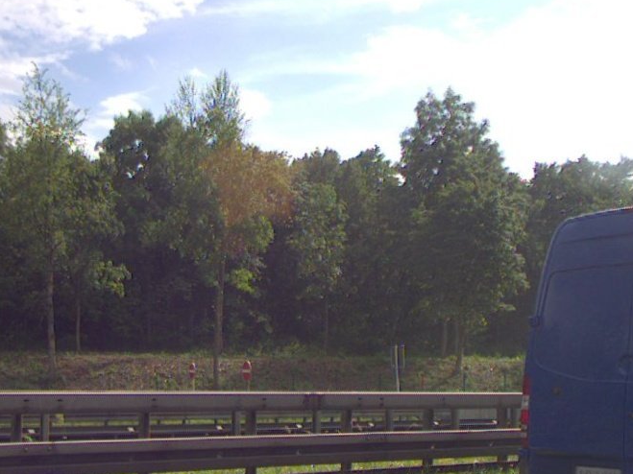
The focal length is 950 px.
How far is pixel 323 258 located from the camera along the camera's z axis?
67744 mm

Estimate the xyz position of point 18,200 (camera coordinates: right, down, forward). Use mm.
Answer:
(-16142, -2091, 50107)

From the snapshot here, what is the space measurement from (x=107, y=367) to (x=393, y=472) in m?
45.2

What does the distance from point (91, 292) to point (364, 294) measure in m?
27.3

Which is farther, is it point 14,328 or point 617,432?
point 14,328

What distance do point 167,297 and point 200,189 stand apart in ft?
64.4

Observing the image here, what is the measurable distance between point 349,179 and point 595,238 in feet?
238

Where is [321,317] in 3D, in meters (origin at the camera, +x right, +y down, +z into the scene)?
(0.20, 5.45, 67.92)

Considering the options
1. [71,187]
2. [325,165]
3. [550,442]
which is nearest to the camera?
[550,442]

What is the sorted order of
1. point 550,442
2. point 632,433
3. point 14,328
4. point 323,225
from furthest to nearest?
point 323,225 → point 14,328 → point 550,442 → point 632,433

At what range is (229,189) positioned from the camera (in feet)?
179

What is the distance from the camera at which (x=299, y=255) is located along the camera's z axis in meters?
67.6

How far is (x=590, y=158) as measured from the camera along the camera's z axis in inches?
3399

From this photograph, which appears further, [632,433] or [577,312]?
[577,312]

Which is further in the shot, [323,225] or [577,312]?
[323,225]

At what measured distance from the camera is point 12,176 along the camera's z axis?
5262cm

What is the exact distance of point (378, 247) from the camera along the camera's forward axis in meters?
71.0

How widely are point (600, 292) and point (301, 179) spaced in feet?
228

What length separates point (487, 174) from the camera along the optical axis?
70.0 meters

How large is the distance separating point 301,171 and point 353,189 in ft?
14.9

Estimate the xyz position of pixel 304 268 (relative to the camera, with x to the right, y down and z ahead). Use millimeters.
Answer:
(-1013, 2171, 70012)

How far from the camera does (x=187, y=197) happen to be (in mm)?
50474

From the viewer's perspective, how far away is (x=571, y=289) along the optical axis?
7.13 meters
